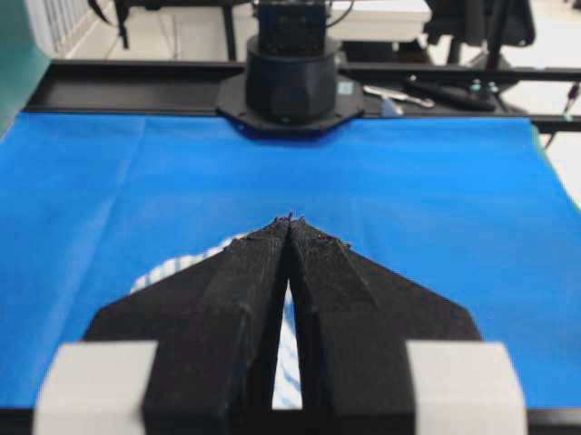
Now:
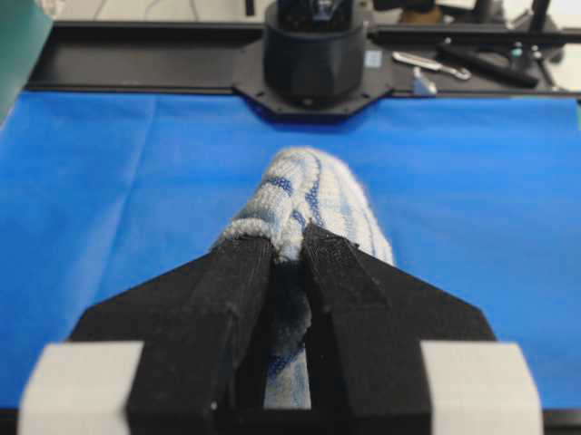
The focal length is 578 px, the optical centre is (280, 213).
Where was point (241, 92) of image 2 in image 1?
[225, 113]
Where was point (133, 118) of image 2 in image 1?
[124, 135]
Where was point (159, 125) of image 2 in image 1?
[148, 140]
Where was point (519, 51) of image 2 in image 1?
[478, 86]
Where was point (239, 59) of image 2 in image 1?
[222, 88]
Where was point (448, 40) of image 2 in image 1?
[413, 77]
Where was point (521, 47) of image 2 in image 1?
[479, 83]
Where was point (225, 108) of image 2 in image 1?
[210, 127]
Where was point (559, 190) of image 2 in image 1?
[515, 190]
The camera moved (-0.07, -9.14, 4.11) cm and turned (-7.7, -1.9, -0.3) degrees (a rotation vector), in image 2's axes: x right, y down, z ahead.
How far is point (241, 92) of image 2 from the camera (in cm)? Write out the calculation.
Match in image 1: (225, 113)
Lens distortion: small
With the camera's turn undone = (225, 113) rotated by (7.7, 1.9, 0.3) degrees = (244, 31)
Disparity in y = 31 - 92 = -61 px
Pixels from centre = 31 - 213 = -182 px
Depth = (focal length * move down - pixels from centre * move ahead) / disparity = (578 * (-9.14) - (-182) * 4.11) / (-61) = (-5282.92 - (-748.02)) / (-61) = -4534.9 / (-61) = 74.3 cm
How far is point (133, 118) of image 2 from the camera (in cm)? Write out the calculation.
Match in image 1: (124, 135)
Lens distortion: small
With the camera's turn undone = (124, 135) rotated by (7.7, 1.9, 0.3) degrees = (141, 54)
Disparity in y = 54 - 118 = -64 px
Pixels from centre = 54 - 213 = -159 px
Depth = (focal length * move down - pixels from centre * move ahead) / disparity = (578 * (-9.14) - (-159) * 4.11) / (-64) = (-5282.92 - (-653.49)) / (-64) = -4629.43 / (-64) = 72.3 cm
